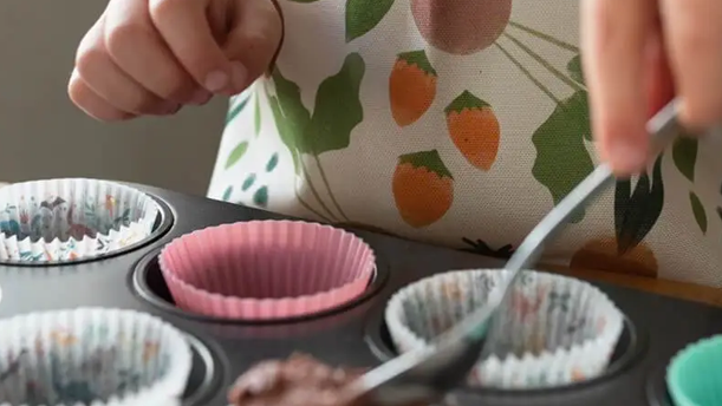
Of the white patterned cupcake liner seen at (69, 362) and point (324, 209), the camera is closer to the white patterned cupcake liner seen at (69, 362).
Looking through the camera, the pink silicone cupcake liner seen at (266, 270) is about 61 cm away.
A string stretched from point (150, 8) to the pink silicone cupcake liner seen at (266, 270) would measure 10 cm.
Relative to the camera, point (708, 169) sits at a depth of 65 cm.
In this image, the depth of point (150, 8) is roughly 64 cm.
